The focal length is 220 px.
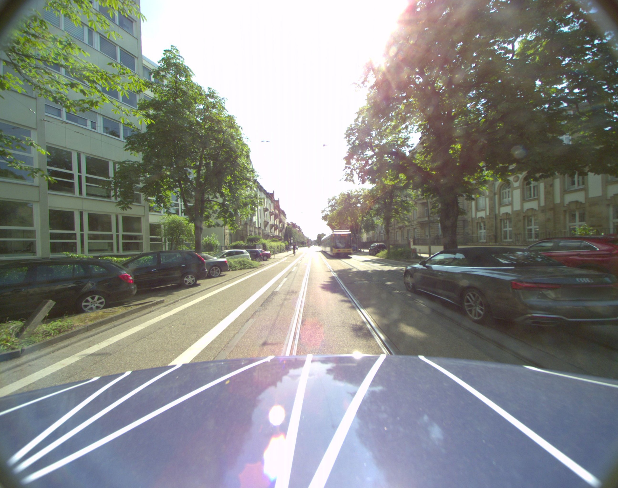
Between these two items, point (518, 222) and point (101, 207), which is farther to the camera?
point (518, 222)

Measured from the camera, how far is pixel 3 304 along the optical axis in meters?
4.66

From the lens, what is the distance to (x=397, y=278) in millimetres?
10206

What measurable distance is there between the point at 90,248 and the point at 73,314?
12.4 m

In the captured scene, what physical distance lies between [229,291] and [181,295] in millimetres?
1720

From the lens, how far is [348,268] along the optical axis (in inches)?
573

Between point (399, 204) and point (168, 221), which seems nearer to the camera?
point (168, 221)

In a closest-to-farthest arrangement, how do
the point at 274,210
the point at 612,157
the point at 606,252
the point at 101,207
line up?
the point at 606,252, the point at 612,157, the point at 101,207, the point at 274,210

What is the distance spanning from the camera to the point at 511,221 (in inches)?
850

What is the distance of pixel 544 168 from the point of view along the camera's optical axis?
27.6 ft

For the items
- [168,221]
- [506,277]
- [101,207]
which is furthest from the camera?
[168,221]

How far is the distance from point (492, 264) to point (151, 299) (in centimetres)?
992

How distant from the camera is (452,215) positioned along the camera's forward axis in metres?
13.7

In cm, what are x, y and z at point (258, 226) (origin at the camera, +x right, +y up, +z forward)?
(-1212, 461, 5092)

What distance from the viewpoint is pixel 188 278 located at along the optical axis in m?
9.34

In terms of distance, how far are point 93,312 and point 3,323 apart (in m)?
1.36

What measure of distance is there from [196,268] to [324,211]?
53057 mm

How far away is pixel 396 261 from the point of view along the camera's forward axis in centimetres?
2020

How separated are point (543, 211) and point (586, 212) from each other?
2.81m

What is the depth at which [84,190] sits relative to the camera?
13908 millimetres

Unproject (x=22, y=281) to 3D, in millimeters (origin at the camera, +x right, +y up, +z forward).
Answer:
(-6546, -799, 4939)

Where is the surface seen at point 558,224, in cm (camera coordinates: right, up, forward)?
(1926, 172, 1680)

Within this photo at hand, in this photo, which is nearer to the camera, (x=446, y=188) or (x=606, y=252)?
(x=606, y=252)
